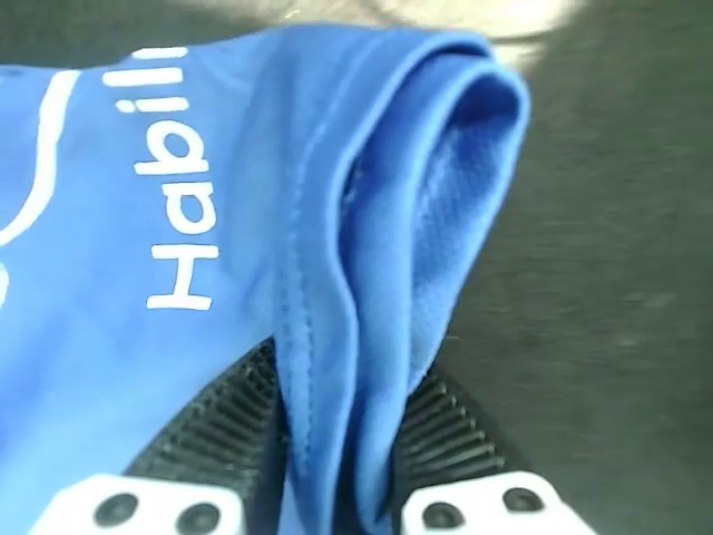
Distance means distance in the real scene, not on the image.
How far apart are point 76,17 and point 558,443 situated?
0.688ft

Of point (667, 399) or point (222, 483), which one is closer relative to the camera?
point (222, 483)

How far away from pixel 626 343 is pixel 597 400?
0.87 inches

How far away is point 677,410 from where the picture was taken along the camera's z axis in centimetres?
17.2

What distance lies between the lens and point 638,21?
147 millimetres

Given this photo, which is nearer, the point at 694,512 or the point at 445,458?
the point at 445,458

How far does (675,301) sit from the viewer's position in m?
0.164

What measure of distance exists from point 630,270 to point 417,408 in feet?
0.332

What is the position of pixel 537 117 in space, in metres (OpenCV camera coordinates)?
(0.051, -0.046, 0.154)

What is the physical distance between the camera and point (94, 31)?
15.5cm

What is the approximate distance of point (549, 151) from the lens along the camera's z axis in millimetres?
156

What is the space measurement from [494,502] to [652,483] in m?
0.137

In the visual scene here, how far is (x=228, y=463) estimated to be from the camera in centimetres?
8.5

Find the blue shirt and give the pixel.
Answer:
(334,258)

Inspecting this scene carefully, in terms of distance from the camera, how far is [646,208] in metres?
0.158

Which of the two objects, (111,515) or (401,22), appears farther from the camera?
(401,22)

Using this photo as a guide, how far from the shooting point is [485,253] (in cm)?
16.4

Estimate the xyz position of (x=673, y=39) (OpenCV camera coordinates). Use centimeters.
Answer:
(8.9, -6.7, 14.7)
